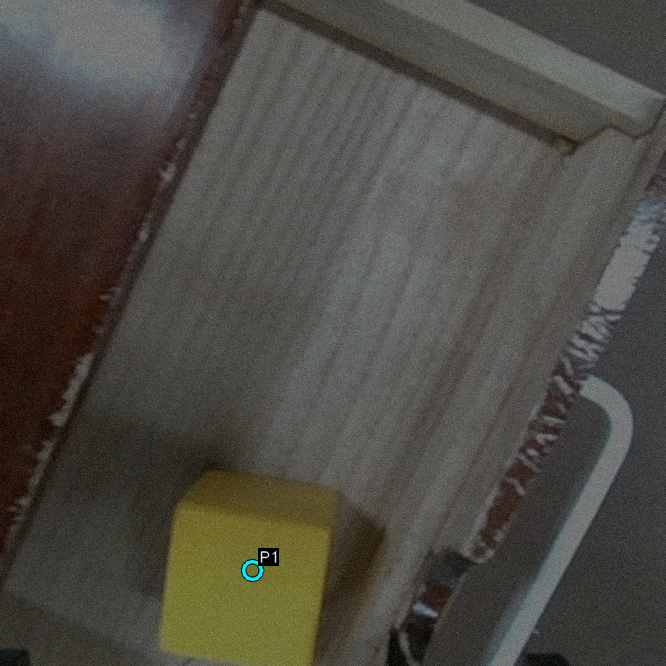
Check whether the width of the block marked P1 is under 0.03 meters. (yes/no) no
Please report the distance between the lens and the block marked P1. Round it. The z-distance from the camera to the block marked P1 is 0.26 meters.
